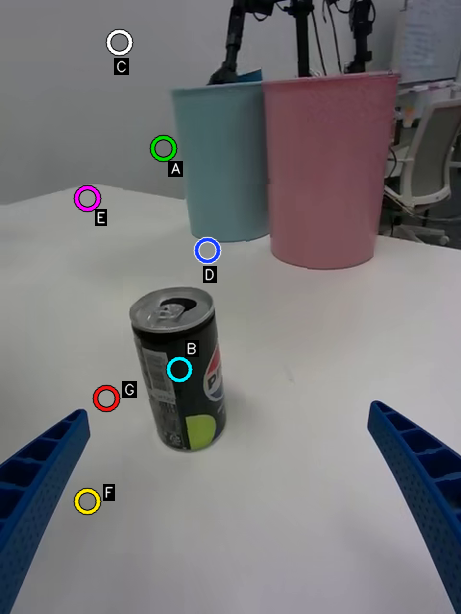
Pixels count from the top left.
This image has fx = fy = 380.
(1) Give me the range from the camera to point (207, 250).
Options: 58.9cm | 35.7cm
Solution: 58.9cm
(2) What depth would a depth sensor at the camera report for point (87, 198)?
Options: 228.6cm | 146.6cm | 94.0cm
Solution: 94.0cm
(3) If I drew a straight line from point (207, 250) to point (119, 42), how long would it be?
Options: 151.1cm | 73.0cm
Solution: 151.1cm
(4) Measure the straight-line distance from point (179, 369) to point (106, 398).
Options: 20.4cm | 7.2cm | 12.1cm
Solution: 12.1cm
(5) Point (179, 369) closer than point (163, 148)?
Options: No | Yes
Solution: Yes
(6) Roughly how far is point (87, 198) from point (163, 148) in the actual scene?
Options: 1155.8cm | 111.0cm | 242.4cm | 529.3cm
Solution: 111.0cm
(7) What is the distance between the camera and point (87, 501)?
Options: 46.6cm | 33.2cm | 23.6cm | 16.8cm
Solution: 23.6cm
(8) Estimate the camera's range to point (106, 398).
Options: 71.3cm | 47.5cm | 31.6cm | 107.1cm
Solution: 31.6cm
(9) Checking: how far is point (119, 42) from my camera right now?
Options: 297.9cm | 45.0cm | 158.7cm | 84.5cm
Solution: 158.7cm
